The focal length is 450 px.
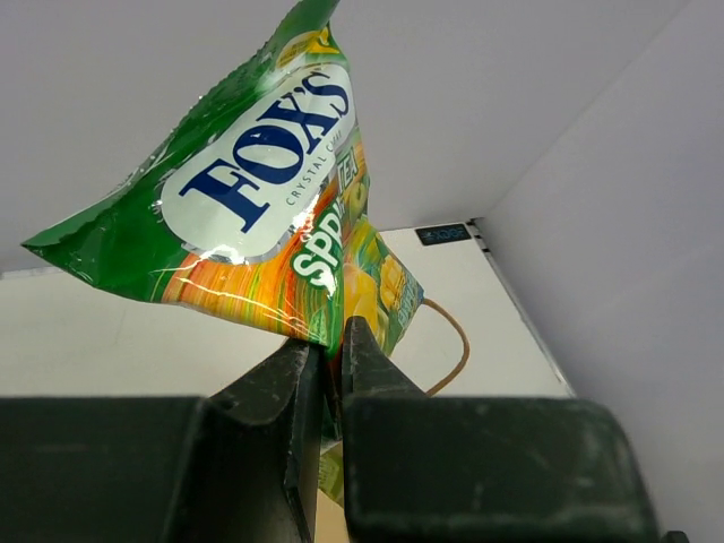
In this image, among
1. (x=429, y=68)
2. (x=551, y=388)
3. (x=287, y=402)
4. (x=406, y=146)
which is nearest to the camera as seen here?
(x=287, y=402)

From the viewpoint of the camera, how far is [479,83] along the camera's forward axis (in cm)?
50.3

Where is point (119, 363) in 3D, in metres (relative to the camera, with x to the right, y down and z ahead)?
(-0.243, 0.091, 0.458)

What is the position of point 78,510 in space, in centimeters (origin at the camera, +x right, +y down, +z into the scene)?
(-1.8, 1.6, 2.9)

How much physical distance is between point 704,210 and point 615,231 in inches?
4.17

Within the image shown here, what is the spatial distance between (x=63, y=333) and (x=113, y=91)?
0.256 meters

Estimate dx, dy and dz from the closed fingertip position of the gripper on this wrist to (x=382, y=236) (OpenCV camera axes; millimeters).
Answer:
(51, -77, 543)

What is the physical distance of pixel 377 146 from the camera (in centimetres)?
53.3

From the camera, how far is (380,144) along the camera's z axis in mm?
531

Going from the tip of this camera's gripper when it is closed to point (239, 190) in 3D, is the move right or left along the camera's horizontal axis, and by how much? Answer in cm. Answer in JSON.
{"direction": "left", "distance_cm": 2.6}

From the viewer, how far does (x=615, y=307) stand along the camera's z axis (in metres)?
0.634

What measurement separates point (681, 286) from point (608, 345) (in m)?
0.134

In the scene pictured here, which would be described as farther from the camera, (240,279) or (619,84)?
(619,84)

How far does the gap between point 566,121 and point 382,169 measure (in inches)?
11.53

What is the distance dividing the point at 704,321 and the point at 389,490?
676 millimetres

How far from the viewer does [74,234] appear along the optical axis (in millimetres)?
110

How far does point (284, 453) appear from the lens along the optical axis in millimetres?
63

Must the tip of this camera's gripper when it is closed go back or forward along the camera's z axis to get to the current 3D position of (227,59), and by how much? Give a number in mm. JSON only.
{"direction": "forward", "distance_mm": 213}

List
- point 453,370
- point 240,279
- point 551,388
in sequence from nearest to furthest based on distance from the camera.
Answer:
point 240,279
point 453,370
point 551,388

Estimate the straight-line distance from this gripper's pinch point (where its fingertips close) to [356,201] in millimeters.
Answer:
47

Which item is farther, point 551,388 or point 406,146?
point 551,388

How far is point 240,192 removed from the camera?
12.1cm

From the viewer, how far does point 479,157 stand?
0.638 metres

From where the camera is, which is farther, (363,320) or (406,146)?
(406,146)

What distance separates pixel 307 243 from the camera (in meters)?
0.123

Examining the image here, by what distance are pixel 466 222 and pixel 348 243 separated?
68.4 cm

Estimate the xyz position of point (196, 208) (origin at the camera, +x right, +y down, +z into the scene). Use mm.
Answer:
(-41, -18, 116)
